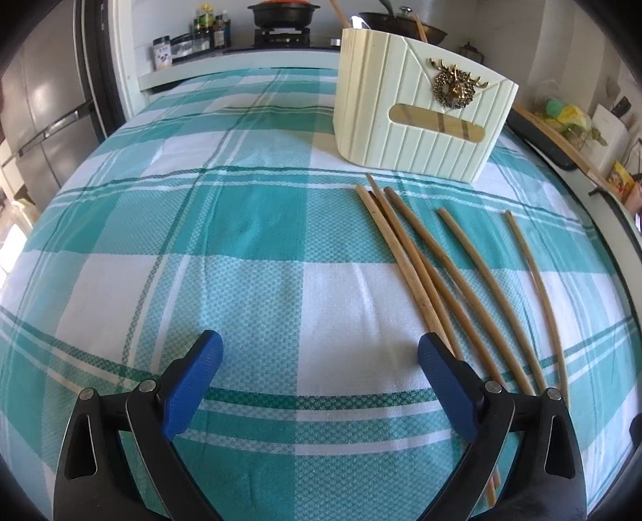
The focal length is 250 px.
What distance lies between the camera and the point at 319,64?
472 mm

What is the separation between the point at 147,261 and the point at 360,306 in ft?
0.452

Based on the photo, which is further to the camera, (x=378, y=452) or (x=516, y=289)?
(x=516, y=289)

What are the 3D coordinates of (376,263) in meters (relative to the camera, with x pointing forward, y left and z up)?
(0.146, -0.034, 0.001)

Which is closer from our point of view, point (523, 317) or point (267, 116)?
point (523, 317)

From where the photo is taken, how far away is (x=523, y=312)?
0.131 metres

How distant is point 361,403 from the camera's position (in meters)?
0.099

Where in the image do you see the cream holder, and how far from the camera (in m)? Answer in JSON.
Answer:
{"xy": [421, 116], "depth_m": 0.164}

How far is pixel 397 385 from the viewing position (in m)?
0.104

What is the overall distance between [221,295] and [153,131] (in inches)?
12.03

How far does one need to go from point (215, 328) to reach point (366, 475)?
0.102m

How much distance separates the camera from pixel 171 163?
0.664ft

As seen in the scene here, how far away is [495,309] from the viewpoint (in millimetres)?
132

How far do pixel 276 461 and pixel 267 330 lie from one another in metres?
0.065

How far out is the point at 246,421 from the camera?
0.091 m

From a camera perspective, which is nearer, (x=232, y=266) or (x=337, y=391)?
(x=337, y=391)

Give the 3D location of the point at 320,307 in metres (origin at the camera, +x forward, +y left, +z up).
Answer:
(0.127, -0.001, -0.022)

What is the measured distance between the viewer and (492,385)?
64 millimetres
